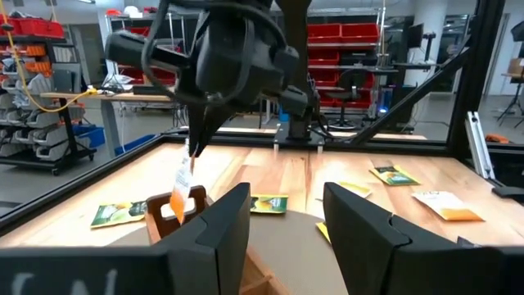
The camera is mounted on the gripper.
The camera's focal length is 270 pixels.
quick check: the orange-and-white packet at pixel (184, 172) left or right of the tool tip
a) right
b) left
Answer: b
From where the fingers are now, what move reaches the wooden tray at pixel (260, 283)? Give all three directions.
a) 0.013 m left, 0.113 m up and 0.062 m forward
b) 0.013 m left, 0.113 m down and 0.062 m forward
Answer: b
Does the TCP fall short of the orange-and-white packet at pixel (184, 172) after 0.3 m along its heading?
a) Yes
b) No
Answer: b
